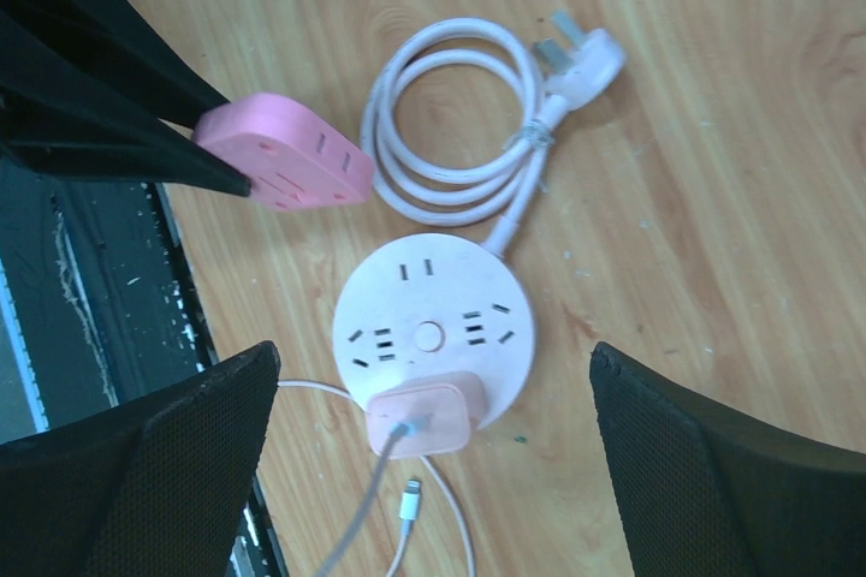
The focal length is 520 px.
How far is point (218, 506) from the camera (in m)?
0.111
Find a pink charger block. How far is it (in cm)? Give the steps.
Position in the image: (307, 168)
Endpoints: (220, 107), (344, 204)
Span in pixels = √((344 - 220)² + (204 - 107)²) = 157 px
True span ≈ 5.6 cm
Distance from the camera = focal length × true span / span in pixels = 520 × 5.6 / 157 = 18.5 cm
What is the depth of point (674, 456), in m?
0.092
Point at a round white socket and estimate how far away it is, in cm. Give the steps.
Position in the image: (431, 313)
Endpoints: (336, 309), (534, 342)
Span in pixels = √((534 - 336)² + (342 - 309)²) = 201 px
True span ≈ 9.9 cm
Distance from the camera = focal length × true span / span in pixels = 520 × 9.9 / 201 = 25.6 cm
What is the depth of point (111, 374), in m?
0.319
